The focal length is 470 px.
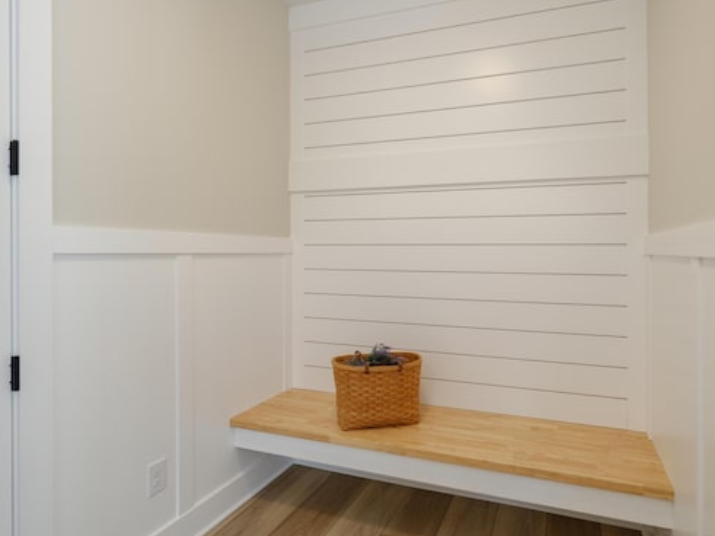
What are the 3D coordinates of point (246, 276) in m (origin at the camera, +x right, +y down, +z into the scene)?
(-0.49, 0.04, 2.09)

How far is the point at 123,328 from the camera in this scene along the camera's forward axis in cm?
151

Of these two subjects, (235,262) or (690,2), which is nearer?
(690,2)

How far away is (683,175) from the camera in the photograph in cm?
133

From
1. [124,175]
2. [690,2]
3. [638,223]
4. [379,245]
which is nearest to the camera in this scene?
[690,2]

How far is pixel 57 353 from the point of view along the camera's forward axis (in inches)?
51.7

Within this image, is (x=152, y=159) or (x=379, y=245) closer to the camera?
(x=152, y=159)

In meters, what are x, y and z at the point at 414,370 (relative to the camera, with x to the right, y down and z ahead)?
(0.24, 0.43, 1.92)

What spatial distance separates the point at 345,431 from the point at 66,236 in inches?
46.7

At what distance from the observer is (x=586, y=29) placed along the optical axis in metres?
1.94

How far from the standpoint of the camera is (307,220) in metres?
2.42

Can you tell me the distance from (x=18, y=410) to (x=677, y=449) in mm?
1809

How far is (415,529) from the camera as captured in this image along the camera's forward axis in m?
1.85

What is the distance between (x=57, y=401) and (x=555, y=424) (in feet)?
5.86

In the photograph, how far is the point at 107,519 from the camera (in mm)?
1440

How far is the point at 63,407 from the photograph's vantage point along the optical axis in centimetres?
133

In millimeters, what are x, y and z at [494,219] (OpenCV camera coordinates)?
(603, -211, 2074)

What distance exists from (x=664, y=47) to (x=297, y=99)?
159 cm

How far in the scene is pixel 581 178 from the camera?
192cm

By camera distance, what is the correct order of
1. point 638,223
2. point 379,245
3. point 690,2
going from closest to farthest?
point 690,2 → point 638,223 → point 379,245

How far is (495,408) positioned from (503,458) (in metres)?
0.48

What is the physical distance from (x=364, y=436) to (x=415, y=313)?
25.5 inches

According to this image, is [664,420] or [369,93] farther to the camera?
[369,93]
